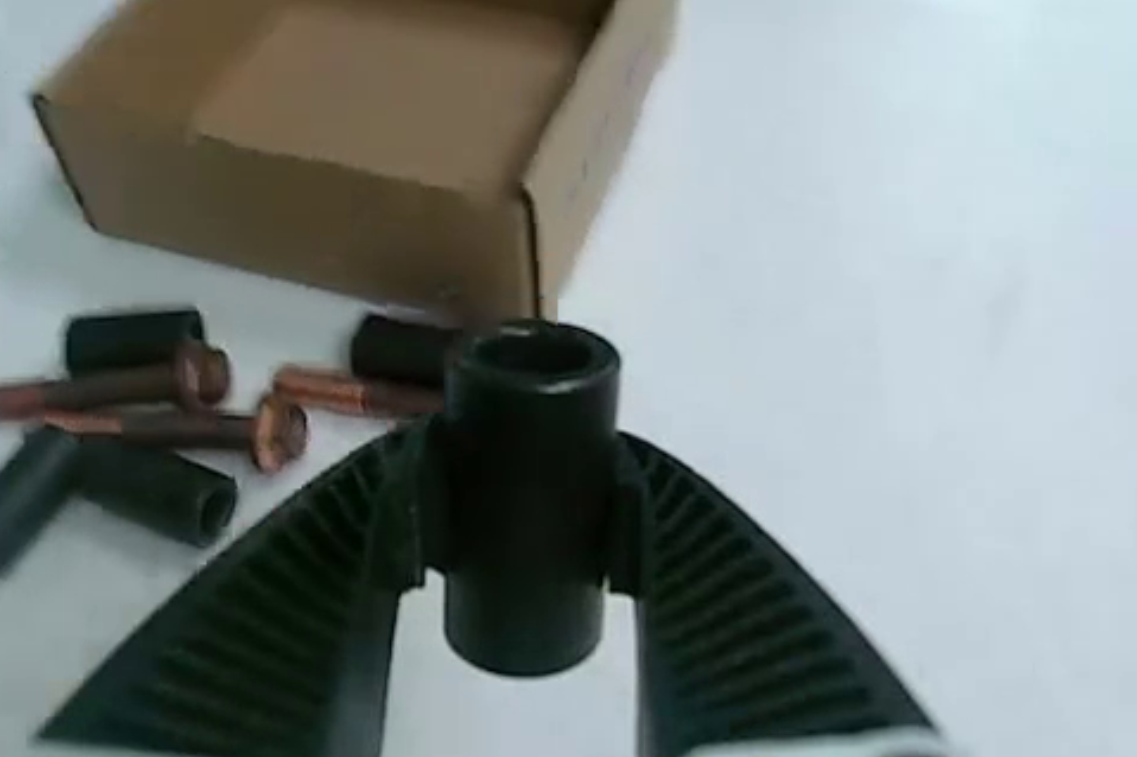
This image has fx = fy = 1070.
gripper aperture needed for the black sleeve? 21 millimeters
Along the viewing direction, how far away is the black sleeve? 125 millimeters
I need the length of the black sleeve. 46 millimeters
